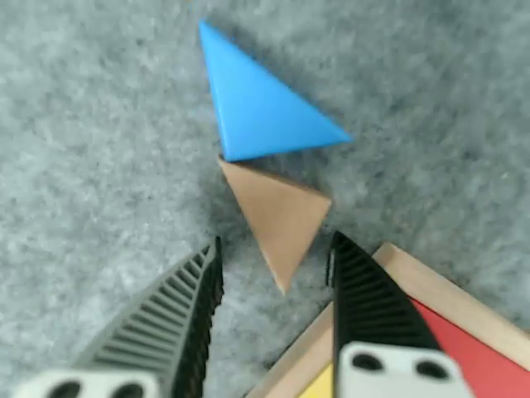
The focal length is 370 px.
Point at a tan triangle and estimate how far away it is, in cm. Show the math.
Pixel: (281, 215)
Edges: (249, 226), (320, 192)
Span in pixels = sqrt((320 - 249)**2 + (226 - 192)**2) = 79 px
Real span ~ 2.2 cm
Distance from the camera = focal length * real span / span in pixels = 370 * 2.2 / 79 = 10.3 cm
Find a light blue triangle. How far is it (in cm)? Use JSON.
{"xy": [256, 112], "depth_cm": 9.5}
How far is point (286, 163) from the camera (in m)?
0.110
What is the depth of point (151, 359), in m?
0.077
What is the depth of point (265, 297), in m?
0.125
